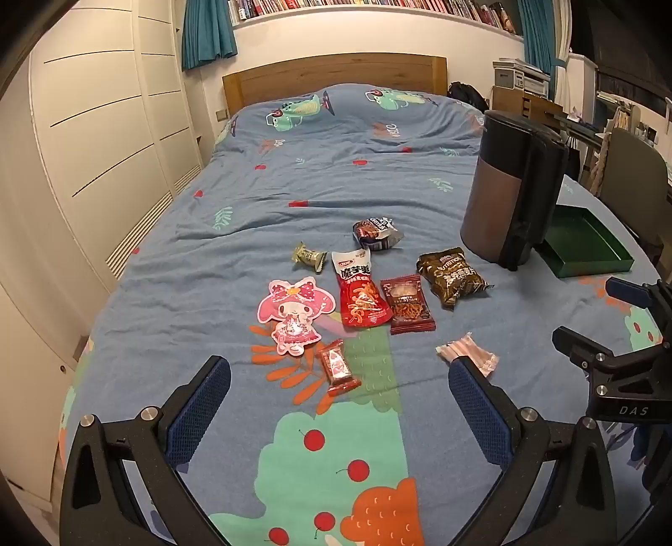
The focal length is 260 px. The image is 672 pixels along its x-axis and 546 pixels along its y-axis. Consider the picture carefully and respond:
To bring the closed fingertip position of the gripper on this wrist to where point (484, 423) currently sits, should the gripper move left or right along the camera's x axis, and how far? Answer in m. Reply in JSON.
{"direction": "right", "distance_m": 0.053}

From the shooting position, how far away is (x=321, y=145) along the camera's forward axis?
0.932 meters

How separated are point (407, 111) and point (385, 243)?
1.037 meters

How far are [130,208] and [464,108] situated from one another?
1739mm

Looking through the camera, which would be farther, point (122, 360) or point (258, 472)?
point (122, 360)

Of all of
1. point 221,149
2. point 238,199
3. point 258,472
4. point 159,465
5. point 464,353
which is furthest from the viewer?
point 221,149

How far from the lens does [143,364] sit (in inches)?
11.55

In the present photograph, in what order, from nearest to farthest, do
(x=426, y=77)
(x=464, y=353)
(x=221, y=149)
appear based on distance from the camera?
(x=464, y=353), (x=221, y=149), (x=426, y=77)

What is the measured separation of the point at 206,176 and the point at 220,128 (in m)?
1.069

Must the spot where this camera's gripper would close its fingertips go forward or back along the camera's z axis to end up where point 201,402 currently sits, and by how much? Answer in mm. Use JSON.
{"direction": "back", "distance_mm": 50}

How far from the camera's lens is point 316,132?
109.8 centimetres

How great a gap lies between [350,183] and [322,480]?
59.1cm

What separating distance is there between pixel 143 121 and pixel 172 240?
95.4 cm

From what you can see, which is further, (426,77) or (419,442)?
(426,77)

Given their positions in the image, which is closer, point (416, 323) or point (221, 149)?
point (416, 323)

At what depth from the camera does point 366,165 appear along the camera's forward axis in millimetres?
683

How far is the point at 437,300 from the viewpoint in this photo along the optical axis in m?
0.329

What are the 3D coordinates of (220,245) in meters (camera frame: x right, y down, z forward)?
(-0.223, -0.073, 0.457)

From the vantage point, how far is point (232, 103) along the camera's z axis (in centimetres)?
137.4

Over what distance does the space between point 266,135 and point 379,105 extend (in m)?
0.580

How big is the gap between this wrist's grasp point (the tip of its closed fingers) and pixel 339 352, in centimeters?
16.7

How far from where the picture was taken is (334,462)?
20.3 centimetres

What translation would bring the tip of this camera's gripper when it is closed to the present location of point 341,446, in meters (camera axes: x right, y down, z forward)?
(0.004, 0.122, 0.084)

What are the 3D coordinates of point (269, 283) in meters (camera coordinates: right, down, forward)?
(-0.102, -0.001, 0.379)

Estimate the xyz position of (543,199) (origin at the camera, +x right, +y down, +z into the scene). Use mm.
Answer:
(255, -104, 231)

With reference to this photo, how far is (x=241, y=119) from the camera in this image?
116.6 cm

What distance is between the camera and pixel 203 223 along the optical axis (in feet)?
1.878
